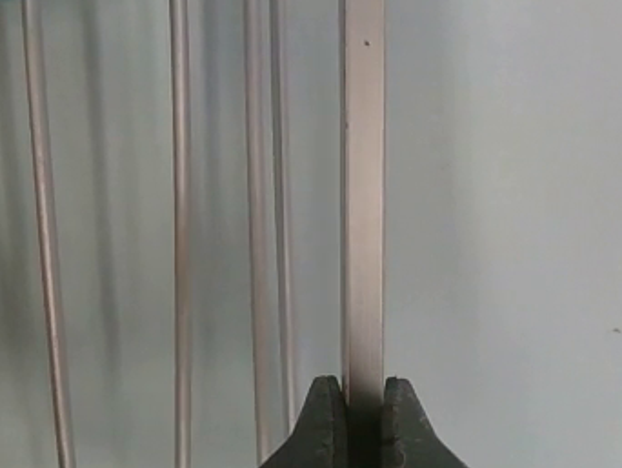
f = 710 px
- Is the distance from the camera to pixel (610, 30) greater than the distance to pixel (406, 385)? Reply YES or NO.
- YES
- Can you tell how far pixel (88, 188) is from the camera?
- roughly 202mm
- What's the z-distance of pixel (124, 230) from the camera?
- roughly 204mm
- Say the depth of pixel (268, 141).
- roughly 206mm
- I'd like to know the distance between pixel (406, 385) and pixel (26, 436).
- roughly 125mm
